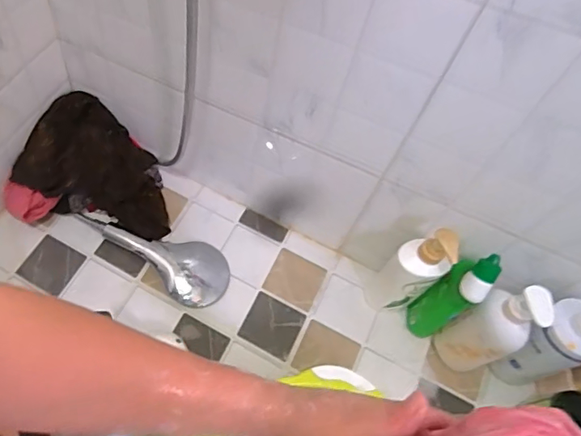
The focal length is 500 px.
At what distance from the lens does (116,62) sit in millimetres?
822

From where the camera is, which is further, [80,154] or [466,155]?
[80,154]

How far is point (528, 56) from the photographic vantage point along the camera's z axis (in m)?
0.551

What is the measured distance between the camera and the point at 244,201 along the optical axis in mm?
987

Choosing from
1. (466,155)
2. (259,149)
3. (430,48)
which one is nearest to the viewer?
(430,48)

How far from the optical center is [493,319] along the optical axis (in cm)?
78.1

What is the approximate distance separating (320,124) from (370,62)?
0.466ft

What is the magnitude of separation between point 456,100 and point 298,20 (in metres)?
0.211

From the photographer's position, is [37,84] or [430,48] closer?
[430,48]

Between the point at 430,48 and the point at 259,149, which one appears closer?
the point at 430,48

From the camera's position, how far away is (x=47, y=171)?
2.785ft

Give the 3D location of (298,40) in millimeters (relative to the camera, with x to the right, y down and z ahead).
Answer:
(7, -222, 625)

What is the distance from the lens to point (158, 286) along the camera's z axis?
89.7 centimetres

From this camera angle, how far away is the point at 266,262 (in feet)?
3.108

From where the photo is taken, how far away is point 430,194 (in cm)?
77.1

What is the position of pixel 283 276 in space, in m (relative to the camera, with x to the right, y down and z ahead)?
(-0.019, 0.108, 0.948)

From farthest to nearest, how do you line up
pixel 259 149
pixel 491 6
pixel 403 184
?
pixel 259 149
pixel 403 184
pixel 491 6

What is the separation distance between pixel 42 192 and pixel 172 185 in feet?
0.830

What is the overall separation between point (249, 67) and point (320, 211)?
0.343 m

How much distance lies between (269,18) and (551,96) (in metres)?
0.320

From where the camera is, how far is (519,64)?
56.3 centimetres

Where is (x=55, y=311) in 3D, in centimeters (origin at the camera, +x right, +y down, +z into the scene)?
(-15.2, 6.1, 30.3)
